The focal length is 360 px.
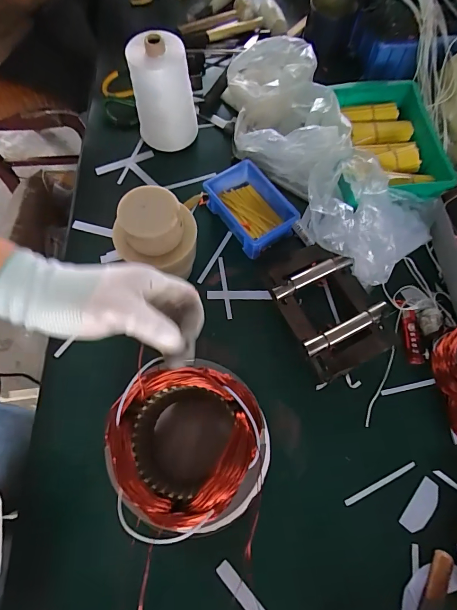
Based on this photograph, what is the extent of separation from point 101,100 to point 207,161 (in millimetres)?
240

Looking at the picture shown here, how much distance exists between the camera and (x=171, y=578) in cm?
45.3

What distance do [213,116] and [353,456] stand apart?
0.638 meters

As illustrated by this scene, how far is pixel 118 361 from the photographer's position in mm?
545

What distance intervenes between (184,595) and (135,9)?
3.669 feet

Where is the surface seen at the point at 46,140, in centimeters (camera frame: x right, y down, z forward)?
(-78.8, -71.2, 155.4)

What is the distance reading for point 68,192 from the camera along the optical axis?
3.344 feet

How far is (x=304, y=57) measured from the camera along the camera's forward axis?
0.635 meters

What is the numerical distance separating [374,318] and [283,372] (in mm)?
154

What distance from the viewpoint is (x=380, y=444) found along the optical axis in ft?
1.614

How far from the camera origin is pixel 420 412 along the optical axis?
514 mm

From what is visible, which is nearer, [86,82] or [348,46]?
[348,46]

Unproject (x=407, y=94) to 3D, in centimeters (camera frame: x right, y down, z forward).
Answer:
(33.0, -38.9, 66.3)

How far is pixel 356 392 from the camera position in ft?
1.697

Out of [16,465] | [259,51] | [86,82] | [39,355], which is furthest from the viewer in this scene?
[39,355]

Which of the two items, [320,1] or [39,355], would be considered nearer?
[320,1]

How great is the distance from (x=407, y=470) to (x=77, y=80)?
1303 mm

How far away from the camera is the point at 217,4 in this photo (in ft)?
2.574

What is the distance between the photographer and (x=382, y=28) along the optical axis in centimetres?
64.5

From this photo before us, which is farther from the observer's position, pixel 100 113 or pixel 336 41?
pixel 336 41

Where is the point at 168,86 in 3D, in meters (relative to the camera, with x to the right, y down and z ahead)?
(-0.093, -0.339, 0.558)

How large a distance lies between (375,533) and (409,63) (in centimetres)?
82.5

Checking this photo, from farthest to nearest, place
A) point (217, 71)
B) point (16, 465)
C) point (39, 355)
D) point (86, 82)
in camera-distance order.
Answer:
point (39, 355) > point (86, 82) > point (217, 71) > point (16, 465)
